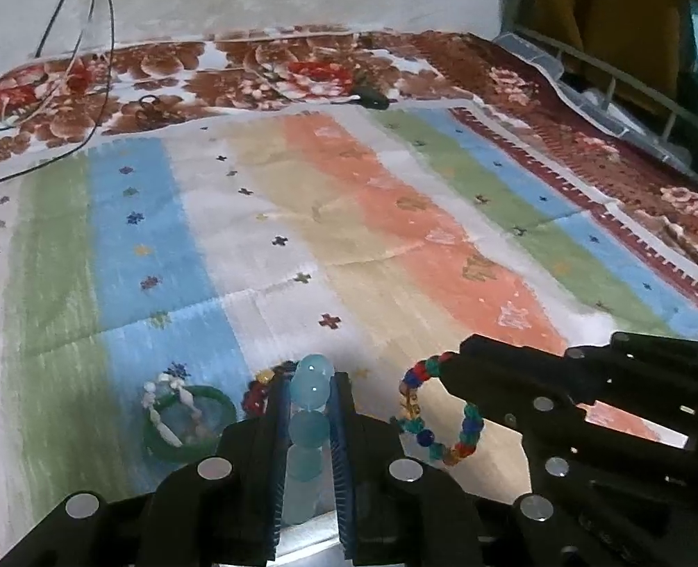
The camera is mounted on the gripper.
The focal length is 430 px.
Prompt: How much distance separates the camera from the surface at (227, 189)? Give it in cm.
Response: 51.7

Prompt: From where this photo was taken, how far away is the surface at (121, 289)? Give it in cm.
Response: 37.3

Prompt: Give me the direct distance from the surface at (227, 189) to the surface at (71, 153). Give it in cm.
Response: 29.1

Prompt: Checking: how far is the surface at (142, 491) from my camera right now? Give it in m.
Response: 0.242

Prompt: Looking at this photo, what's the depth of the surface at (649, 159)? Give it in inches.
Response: 33.2

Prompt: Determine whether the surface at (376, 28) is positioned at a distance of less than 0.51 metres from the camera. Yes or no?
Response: no

